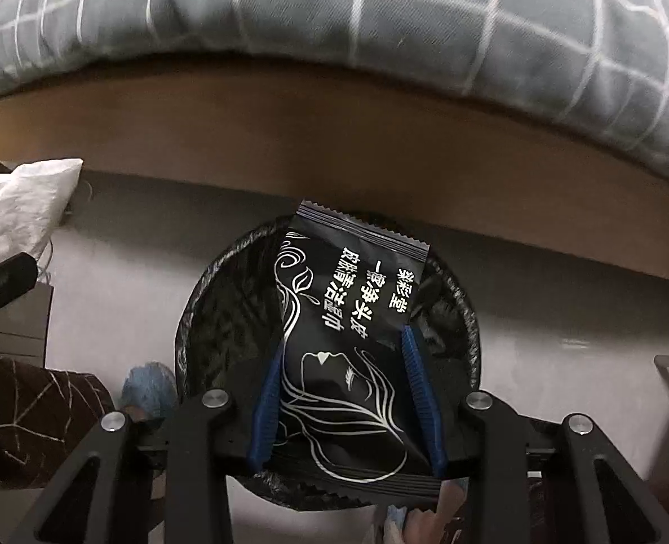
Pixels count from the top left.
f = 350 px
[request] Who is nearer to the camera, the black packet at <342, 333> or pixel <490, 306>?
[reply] Depth-wise, of the black packet at <342, 333> and pixel <490, 306>, the nearer is the black packet at <342, 333>.
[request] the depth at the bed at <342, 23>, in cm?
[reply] From where the picture was taken, the bed at <342, 23> is about 10.7 centimetres away.
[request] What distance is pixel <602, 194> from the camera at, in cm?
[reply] The camera's distance to pixel <602, 194> comes out to 19.2 centimetres.
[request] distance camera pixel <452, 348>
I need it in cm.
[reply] The picture puts pixel <452, 348> at a depth of 31.8 centimetres.
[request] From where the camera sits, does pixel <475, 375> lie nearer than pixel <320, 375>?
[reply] No
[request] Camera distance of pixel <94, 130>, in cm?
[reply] From the lens, pixel <94, 130> is about 25.6 centimetres away.
